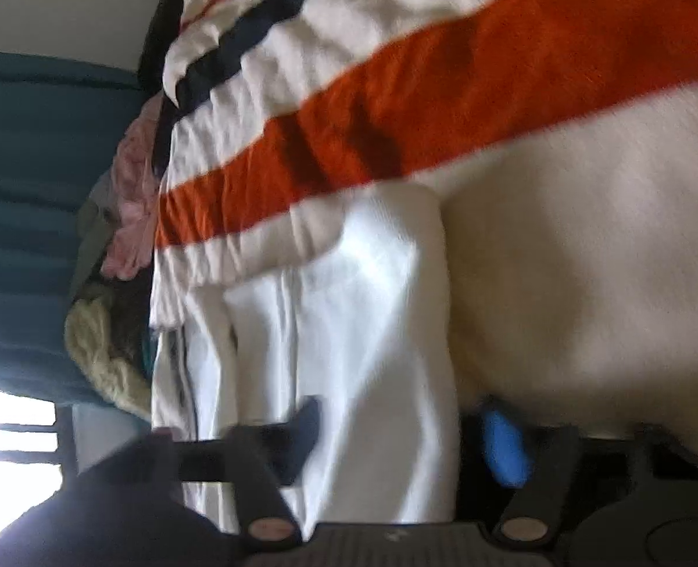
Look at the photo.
Query: distance from the cream bed cover at (654, 262) to point (290, 315) (cm)? Leave out the unit.
Result: 20
